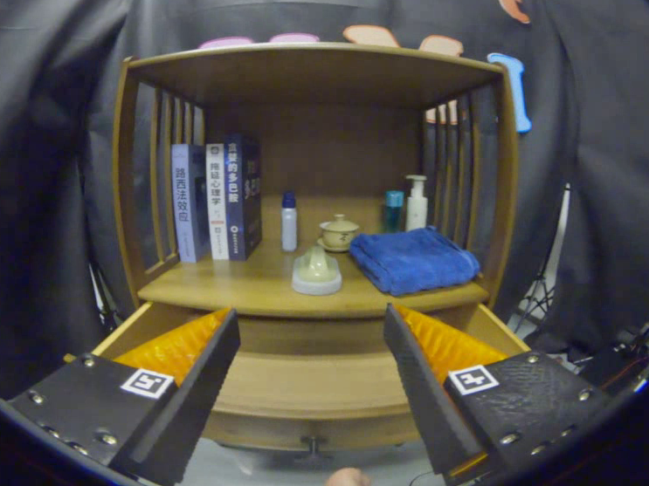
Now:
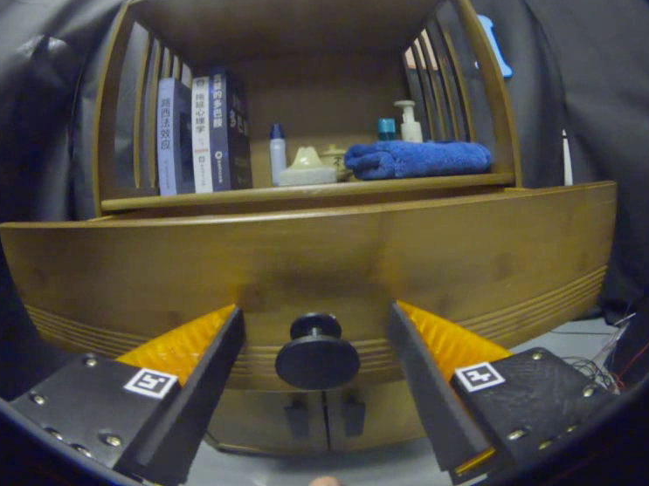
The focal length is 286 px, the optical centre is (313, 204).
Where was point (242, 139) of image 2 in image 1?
[254, 199]
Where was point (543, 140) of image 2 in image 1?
[545, 196]
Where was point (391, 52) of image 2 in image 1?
[413, 109]
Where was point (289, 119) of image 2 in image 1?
[301, 176]
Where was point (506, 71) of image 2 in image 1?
[524, 126]
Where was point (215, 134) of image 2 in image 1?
[230, 208]
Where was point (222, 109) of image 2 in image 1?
[237, 183]
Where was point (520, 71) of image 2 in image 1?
[539, 124]
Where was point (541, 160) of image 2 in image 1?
[539, 215]
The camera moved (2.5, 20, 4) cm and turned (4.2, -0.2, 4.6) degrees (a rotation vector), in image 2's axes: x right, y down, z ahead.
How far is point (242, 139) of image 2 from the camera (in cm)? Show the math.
In image 1: (254, 199)
Lens distortion: too large to triangulate
Estimated depth ≈ 57.1 cm
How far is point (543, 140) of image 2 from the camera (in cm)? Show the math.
In image 1: (545, 196)
Lens distortion: too large to triangulate
Estimated depth ≈ 70.7 cm
